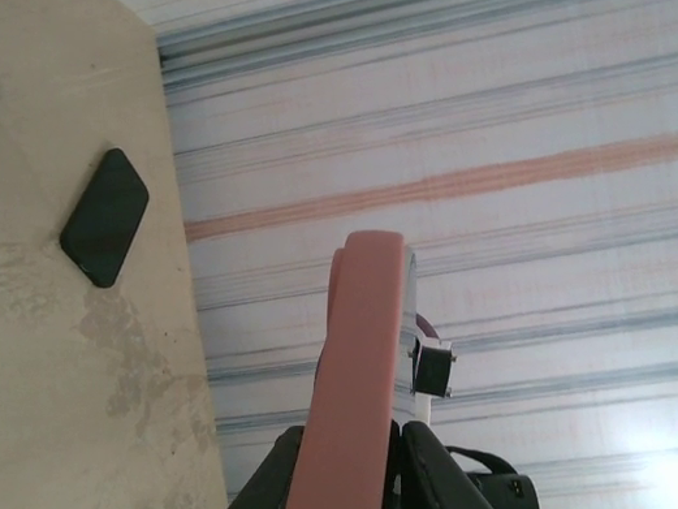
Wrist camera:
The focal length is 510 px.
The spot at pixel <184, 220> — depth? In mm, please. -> 772 millimeters
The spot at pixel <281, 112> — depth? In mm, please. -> 749 millimeters
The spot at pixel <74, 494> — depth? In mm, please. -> 418 millimeters
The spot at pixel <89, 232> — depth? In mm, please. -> 486 millimeters
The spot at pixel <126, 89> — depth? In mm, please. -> 613 millimeters
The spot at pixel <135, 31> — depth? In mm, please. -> 653 millimeters
